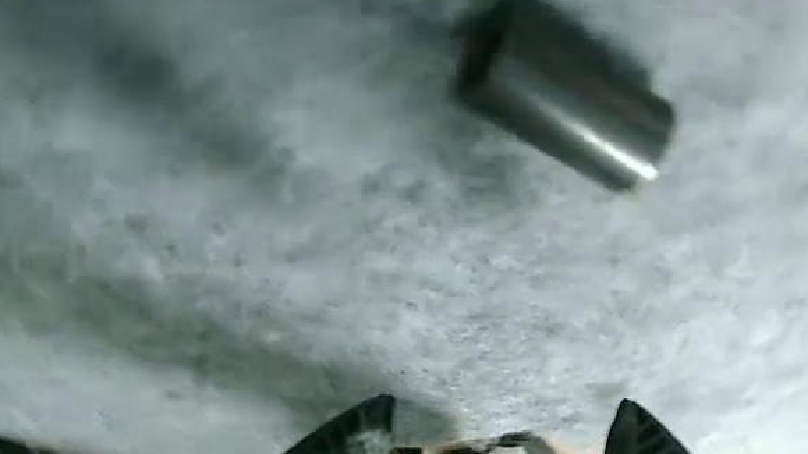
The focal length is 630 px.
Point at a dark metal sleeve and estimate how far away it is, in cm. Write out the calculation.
Position in the image: (564, 88)
Endpoints: (466, 31), (667, 145)
Span in the image = sqrt((667 - 466)^2 + (145 - 31)^2) = 231 px
Real span: about 3.8 cm
Distance = focal length * real span / span in the image = 630 * 3.8 / 231 = 10.4 cm
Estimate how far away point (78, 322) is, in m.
0.179
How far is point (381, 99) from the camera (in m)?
0.116
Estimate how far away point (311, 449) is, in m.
0.105
